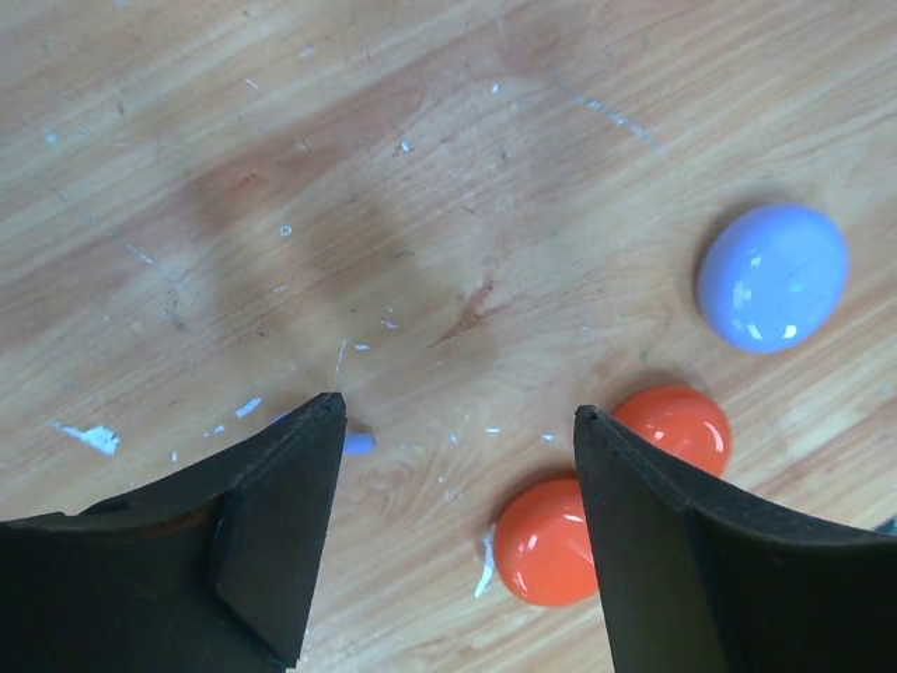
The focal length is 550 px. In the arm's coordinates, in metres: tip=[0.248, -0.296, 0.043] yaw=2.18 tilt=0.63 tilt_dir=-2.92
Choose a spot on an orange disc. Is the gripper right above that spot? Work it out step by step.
Orange disc: pixel (543, 547)
Where the gripper would land: (433, 375)
Gap right in the picture ≈ 0.033 m
Gap up in the picture ≈ -0.059 m
Picture right, in the arm's axes = (cos(yaw), sin(yaw)) = (cos(2.18), sin(2.18)) = (-0.572, 0.820)
Picture up, in the arm's axes = (-sin(yaw), cos(yaw)) = (-0.820, -0.572)
Move = gap right × picture right + gap up × picture up = 0.033 × (-0.572, 0.820) + (-0.059) × (-0.820, -0.572) = (0.030, 0.061) m
New position = tip + move = (0.248, -0.296) + (0.030, 0.061) = (0.278, -0.235) m
Distance to move = √(0.030² + 0.061²) = 0.068 m
Lined up (within 0.02 m)? 0.068 ≥ 0.02, so no
